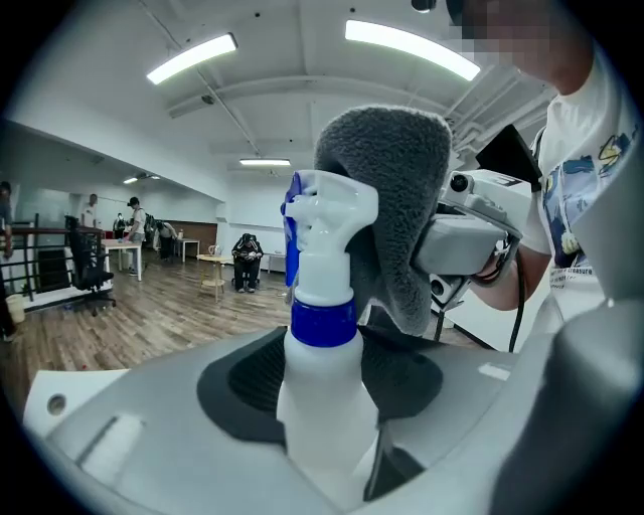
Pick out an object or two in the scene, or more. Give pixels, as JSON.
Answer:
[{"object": "cloth", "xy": [398, 200]}, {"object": "white spray bottle", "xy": [322, 332]}]

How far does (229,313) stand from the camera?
1.876 m

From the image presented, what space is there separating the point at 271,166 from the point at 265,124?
149.1cm

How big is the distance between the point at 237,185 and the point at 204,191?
1.215 metres

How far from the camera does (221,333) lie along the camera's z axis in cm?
142.5

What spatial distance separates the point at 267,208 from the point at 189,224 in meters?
3.028

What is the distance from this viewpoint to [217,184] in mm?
3706

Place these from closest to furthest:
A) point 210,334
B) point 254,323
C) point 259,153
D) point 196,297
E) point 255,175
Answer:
point 210,334 < point 254,323 < point 196,297 < point 259,153 < point 255,175

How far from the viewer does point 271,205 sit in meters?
4.338

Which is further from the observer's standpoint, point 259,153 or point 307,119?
point 259,153

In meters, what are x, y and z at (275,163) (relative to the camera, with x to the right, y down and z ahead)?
(-0.990, -1.990, 2.980)

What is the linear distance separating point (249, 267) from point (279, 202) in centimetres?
228.8

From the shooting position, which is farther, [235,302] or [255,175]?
[255,175]

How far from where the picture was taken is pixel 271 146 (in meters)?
3.149

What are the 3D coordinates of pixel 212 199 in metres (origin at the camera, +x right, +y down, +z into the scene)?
(-3.490, -1.764, 4.185)

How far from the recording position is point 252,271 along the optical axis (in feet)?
9.690

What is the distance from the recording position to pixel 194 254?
14.611 feet

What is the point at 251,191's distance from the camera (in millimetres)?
4296
